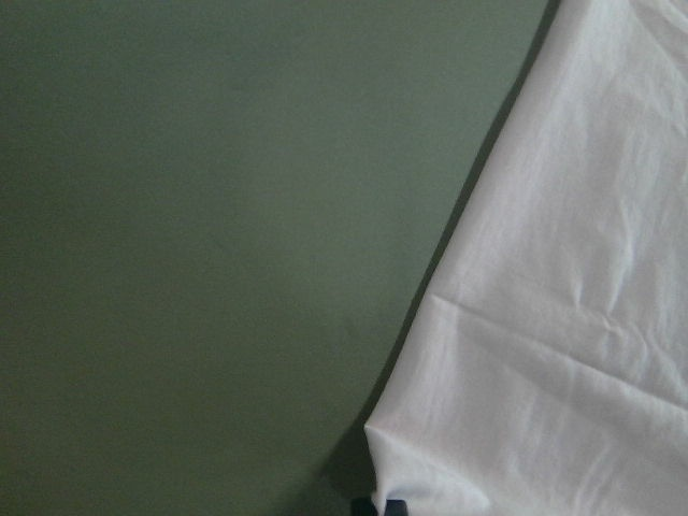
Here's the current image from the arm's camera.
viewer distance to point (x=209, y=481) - 17.7 centimeters
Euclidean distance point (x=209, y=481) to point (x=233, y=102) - 14.2 centimeters
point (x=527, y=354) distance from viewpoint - 19.0 centimeters
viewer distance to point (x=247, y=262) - 18.9 centimeters
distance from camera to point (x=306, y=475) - 17.9 centimeters
